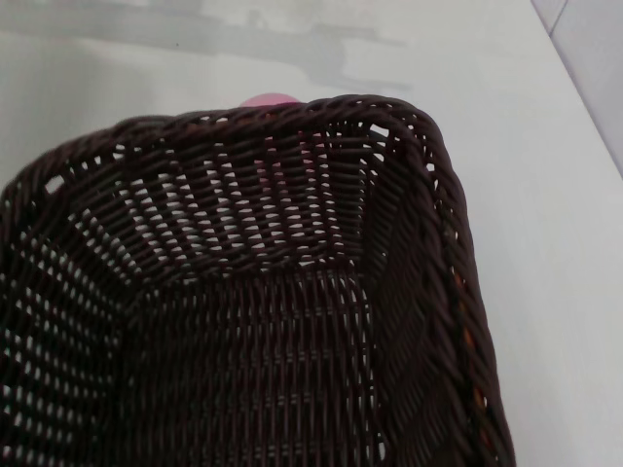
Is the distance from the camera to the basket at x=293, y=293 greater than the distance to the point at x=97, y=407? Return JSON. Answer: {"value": true}
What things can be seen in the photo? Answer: A dark woven basket, a white surface and a pink object
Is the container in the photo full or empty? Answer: Empty
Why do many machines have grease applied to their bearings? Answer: Grease reduces friction and wear between the moving parts.
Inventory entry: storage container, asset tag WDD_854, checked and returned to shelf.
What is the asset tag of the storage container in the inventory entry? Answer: WDD_854
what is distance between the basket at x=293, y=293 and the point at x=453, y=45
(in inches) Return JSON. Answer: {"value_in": 13.5}
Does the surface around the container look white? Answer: Yes, it does
